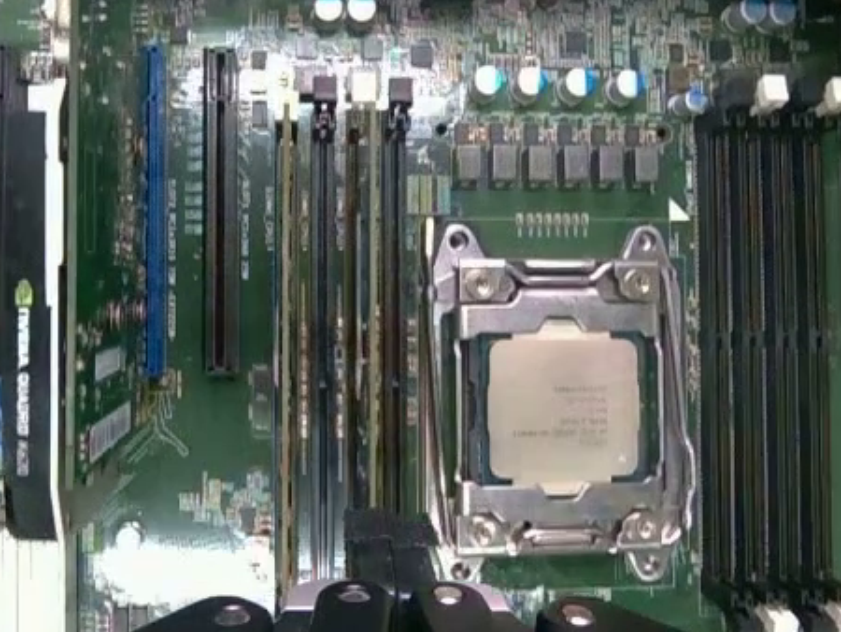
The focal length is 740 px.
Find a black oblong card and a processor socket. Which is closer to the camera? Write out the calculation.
Black oblong card: at (27, 309), depth ≈ 13.9 cm
Processor socket: at (567, 401), depth ≈ 20.7 cm
Compare the depths: 13.9 < 20.7
Closer: black oblong card
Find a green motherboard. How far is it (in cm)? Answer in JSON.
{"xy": [120, 27], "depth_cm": 16.9}
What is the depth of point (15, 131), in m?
0.14
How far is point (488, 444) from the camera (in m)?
0.21
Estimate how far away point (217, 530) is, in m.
0.21
